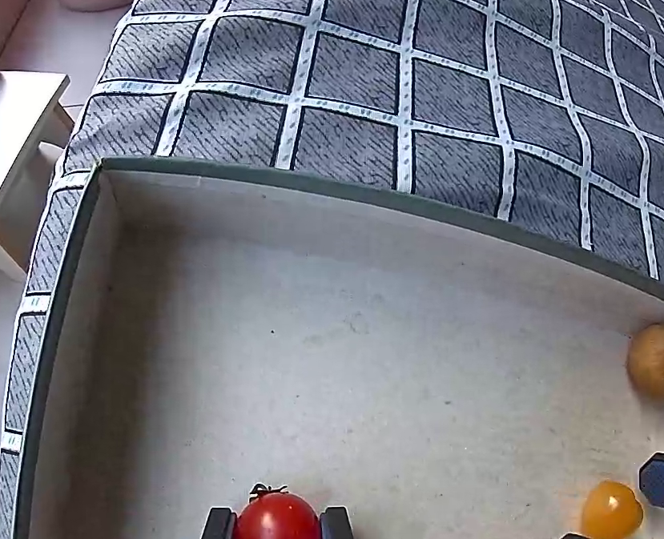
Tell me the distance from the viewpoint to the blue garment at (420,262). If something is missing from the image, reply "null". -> null
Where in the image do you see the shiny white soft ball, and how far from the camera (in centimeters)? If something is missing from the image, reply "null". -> null
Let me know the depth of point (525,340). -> The distance from the camera to point (525,340) is 15 centimetres.
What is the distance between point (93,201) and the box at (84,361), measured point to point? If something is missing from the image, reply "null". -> The box at (84,361) lies at a distance from point (93,201) of about 4 centimetres.
